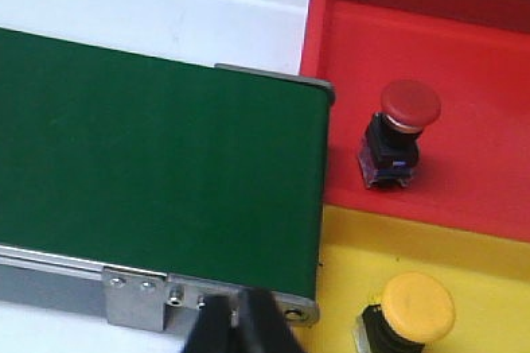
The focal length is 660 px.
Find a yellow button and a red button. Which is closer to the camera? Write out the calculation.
Yellow button: at (417, 306), depth ≈ 33.4 cm
Red button: at (408, 101), depth ≈ 41.1 cm
Depths: 33.4 < 41.1
Closer: yellow button
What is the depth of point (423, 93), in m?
0.415
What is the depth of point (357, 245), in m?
0.433
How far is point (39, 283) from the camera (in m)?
0.402
